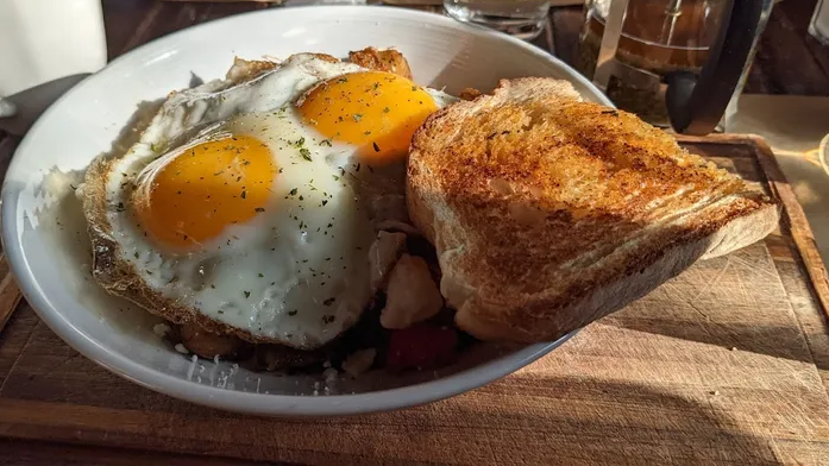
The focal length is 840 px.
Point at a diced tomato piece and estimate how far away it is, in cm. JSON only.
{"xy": [421, 347], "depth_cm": 26.8}
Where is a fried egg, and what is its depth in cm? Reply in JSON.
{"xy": [267, 195], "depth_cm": 29.4}
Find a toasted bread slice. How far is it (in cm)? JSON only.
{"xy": [564, 207], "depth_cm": 28.2}
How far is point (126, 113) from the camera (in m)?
0.341
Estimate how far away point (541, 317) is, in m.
0.246
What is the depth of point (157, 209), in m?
0.294
